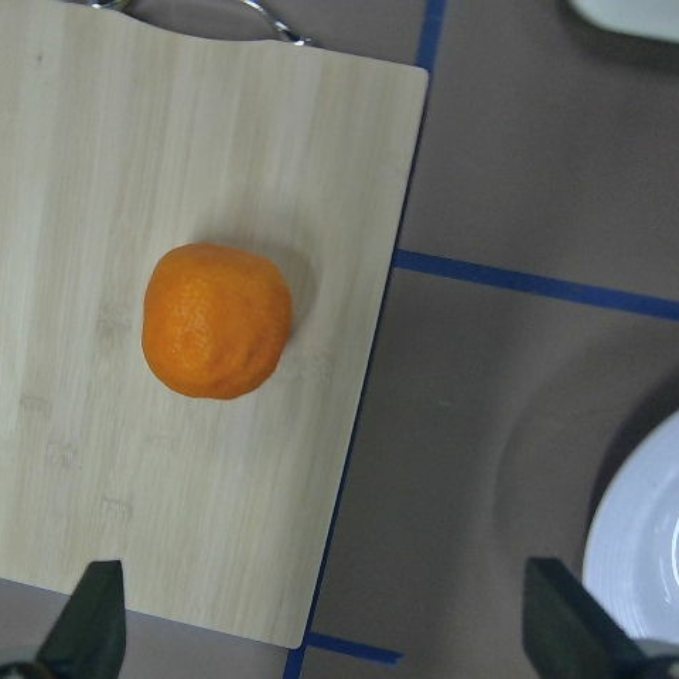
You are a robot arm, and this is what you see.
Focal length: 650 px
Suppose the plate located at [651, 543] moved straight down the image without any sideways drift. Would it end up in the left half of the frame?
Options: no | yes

no

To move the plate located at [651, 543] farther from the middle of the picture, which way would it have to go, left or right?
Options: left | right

right

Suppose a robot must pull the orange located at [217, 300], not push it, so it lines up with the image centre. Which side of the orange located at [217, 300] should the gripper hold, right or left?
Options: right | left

right

